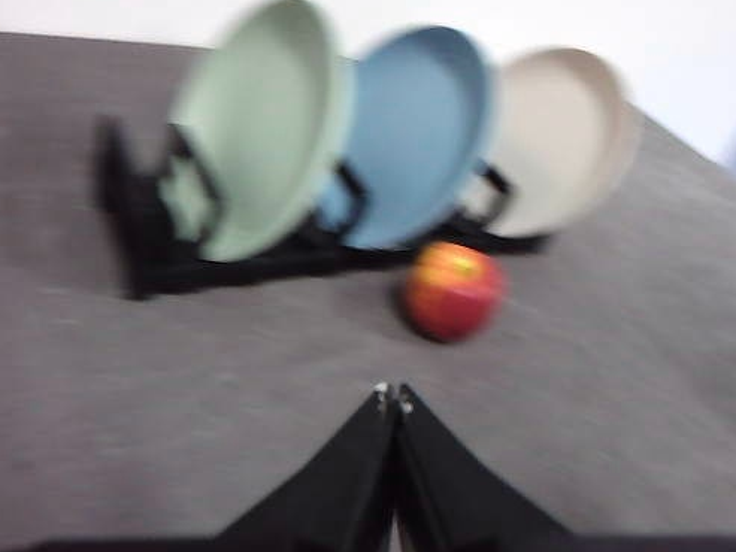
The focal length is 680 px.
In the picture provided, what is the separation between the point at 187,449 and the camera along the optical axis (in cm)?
40.5

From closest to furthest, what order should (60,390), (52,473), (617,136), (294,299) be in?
1. (52,473)
2. (60,390)
3. (294,299)
4. (617,136)

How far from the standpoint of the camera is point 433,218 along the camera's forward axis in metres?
0.511

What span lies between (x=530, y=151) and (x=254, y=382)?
1.223 ft

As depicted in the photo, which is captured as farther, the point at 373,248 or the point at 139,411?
the point at 373,248

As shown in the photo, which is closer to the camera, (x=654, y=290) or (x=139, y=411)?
(x=139, y=411)

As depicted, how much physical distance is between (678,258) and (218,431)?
1.891 feet

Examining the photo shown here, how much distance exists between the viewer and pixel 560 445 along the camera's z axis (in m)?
0.490

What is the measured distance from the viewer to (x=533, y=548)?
56mm

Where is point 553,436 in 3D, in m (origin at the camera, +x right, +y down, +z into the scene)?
(0.136, 0.118, 0.494)

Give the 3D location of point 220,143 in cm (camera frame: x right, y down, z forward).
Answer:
(-12.1, -10.9, 56.1)

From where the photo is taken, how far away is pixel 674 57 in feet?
4.040

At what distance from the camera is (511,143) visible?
67.9cm

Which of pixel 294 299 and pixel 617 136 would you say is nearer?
pixel 294 299

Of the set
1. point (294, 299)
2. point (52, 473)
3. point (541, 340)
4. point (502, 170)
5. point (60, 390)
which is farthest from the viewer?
point (502, 170)

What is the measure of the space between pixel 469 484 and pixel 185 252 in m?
0.435

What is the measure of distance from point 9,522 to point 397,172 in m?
0.363

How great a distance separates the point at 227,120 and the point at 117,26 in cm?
30.4

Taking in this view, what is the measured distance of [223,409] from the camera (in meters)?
0.434

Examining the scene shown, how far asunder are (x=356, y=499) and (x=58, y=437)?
352 millimetres

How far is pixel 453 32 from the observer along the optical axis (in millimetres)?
562

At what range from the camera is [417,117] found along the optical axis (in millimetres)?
573

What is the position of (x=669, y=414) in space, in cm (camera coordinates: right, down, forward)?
(24.9, 11.4, 55.3)
